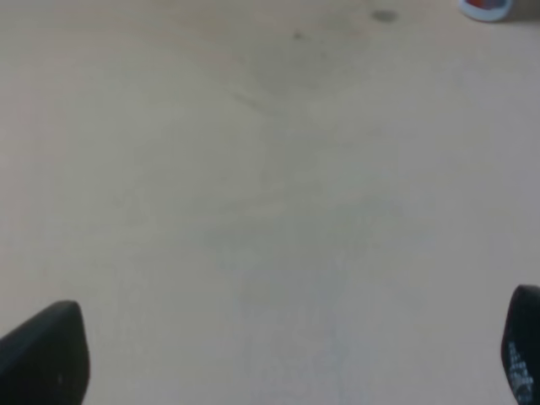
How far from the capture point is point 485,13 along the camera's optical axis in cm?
52.0

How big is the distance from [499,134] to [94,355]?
36.8cm

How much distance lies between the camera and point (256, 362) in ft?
1.124

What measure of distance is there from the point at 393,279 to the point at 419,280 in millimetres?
19

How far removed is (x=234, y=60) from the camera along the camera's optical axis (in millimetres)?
495

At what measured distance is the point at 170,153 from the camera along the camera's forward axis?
1.427ft

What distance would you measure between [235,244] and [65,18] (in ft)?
1.031

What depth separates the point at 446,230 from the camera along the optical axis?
39.7cm

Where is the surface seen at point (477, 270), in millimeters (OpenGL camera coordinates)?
(153, -52, -380)

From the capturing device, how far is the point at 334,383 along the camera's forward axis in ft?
1.103

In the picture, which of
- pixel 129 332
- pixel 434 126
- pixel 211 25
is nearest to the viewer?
pixel 129 332

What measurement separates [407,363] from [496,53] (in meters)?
0.322

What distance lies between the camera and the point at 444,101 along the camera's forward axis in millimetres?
468

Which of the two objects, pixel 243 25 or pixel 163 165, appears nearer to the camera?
pixel 163 165

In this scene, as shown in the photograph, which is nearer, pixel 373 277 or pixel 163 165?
pixel 373 277

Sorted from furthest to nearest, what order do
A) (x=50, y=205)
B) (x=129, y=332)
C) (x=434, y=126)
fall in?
(x=434, y=126) > (x=50, y=205) > (x=129, y=332)

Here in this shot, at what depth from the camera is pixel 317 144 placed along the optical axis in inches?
17.37

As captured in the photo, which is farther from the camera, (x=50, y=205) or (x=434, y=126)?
(x=434, y=126)

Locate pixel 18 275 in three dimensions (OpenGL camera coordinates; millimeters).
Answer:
(-181, -55, -375)

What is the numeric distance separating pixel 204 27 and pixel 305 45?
103 mm

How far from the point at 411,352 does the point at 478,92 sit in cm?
25.6

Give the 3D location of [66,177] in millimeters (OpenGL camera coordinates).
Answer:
(-165, 18, -421)

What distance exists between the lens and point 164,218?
40.1 centimetres
